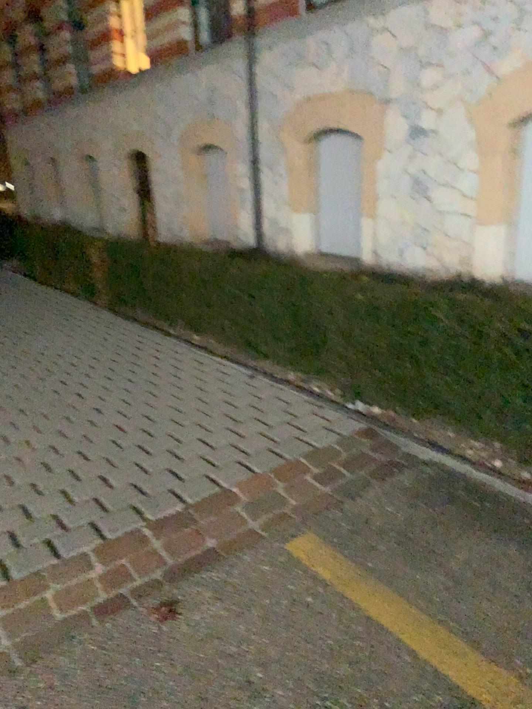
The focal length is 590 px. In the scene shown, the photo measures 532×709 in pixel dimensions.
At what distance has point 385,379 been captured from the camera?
3.40 meters

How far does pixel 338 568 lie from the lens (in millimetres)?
2279

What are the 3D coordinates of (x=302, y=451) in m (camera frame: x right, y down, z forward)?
(0.20, 0.57, 3.20)

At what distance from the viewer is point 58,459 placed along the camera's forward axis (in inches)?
129

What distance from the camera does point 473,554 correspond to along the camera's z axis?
2318 millimetres

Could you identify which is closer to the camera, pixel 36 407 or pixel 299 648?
pixel 299 648

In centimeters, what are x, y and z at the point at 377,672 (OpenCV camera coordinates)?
(35, 102, 183)

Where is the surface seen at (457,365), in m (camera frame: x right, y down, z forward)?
(0.96, 0.09, 2.92)

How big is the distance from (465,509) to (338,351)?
1.35 m

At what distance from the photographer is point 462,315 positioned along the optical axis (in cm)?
288

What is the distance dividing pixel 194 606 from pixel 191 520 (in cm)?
52

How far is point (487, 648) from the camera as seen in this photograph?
1.86 meters

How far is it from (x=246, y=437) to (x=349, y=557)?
3.77 ft

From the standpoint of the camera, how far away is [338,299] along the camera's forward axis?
3.65 m

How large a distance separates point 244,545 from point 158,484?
669mm

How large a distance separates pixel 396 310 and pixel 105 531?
6.12 ft

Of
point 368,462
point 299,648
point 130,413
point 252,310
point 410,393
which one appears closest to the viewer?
point 299,648

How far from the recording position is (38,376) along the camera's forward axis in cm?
450

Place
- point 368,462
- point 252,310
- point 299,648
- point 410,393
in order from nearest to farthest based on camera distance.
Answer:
1. point 299,648
2. point 368,462
3. point 410,393
4. point 252,310

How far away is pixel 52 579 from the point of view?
2.32m

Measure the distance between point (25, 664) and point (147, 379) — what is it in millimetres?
2536

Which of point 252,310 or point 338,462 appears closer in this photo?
point 338,462

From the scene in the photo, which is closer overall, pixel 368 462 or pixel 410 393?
pixel 368 462
